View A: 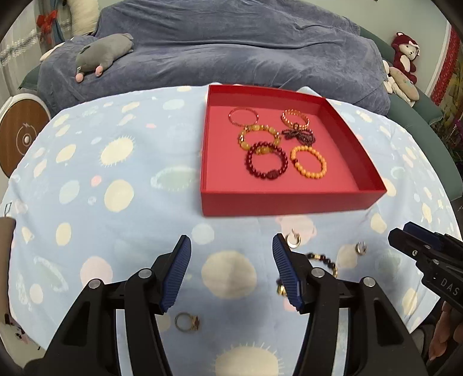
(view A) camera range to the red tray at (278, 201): 17.9 centimeters
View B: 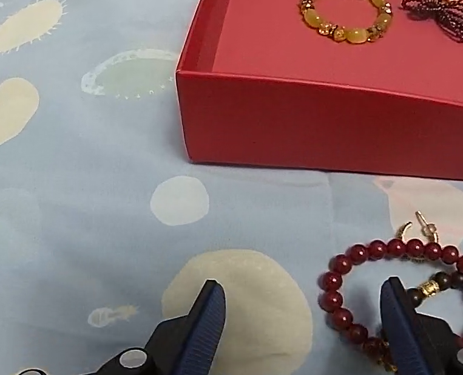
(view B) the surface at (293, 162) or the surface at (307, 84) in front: The surface at (307, 84)
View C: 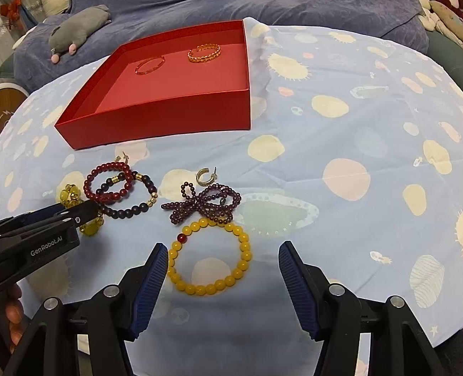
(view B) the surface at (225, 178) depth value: 15.6 centimeters
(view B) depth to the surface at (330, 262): 13.6 centimeters
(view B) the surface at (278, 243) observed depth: 14.1 centimeters
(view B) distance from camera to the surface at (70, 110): 17.9 centimeters
